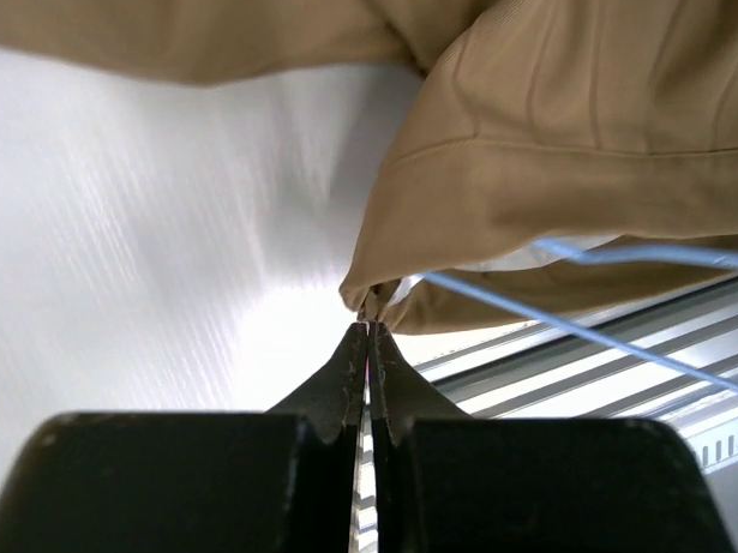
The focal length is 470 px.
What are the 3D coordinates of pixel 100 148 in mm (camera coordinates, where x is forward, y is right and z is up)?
(188, -108, 52)

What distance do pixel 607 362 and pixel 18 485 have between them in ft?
1.037

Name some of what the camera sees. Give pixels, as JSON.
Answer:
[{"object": "skirt", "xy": [561, 190]}, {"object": "hanger wire", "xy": [561, 325]}]

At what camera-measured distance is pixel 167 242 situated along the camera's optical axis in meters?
0.204

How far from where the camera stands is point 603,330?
0.945 ft

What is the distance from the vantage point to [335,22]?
0.183 metres

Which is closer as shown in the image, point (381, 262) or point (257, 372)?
point (381, 262)

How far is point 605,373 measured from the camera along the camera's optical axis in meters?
0.294

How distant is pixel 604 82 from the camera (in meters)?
0.216

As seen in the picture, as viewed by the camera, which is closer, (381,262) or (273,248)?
(381,262)

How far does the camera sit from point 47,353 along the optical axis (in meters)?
0.203

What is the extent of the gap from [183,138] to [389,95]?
9.2 cm

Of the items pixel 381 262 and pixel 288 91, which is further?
pixel 288 91

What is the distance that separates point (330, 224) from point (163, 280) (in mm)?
79

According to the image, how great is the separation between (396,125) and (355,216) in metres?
0.046

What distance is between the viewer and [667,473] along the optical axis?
3.2 centimetres

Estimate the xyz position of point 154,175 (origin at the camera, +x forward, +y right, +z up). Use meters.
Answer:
(0.196, -0.090, 0.042)

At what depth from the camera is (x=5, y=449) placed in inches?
8.21
